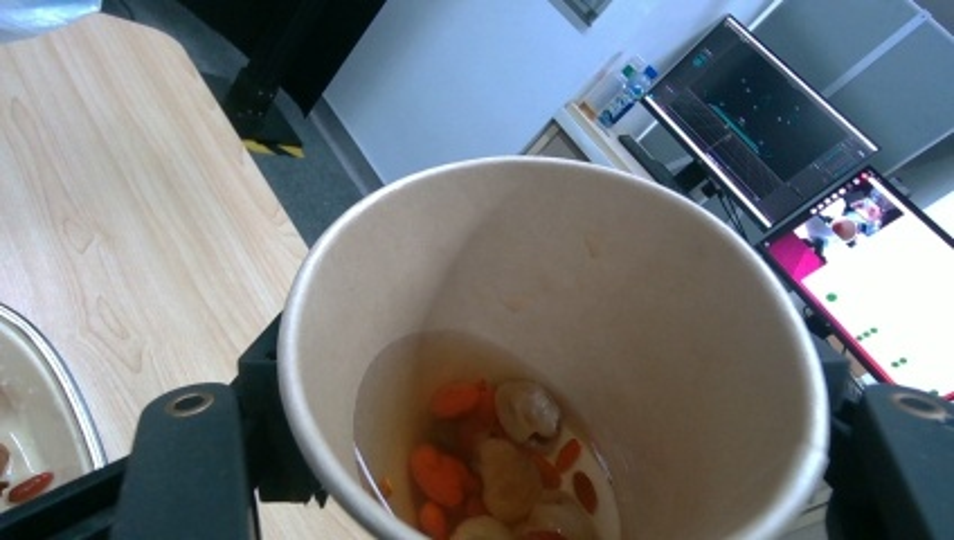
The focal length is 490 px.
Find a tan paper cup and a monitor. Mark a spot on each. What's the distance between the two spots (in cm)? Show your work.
Tan paper cup: pixel (541, 253), depth ≈ 10.6 cm
Monitor: pixel (770, 140), depth ≈ 147.7 cm
Difference in the image plane ≈ 96.5 cm
Depth difference = 147.7 - 10.6 = 137.1 cm
Straight-line distance = √(difference in the image plane² + depth difference²) = √(96.5² + 137.1²) = 167.7 cm
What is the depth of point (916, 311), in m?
1.287
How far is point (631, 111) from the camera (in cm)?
175.1
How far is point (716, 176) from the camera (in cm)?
157.0
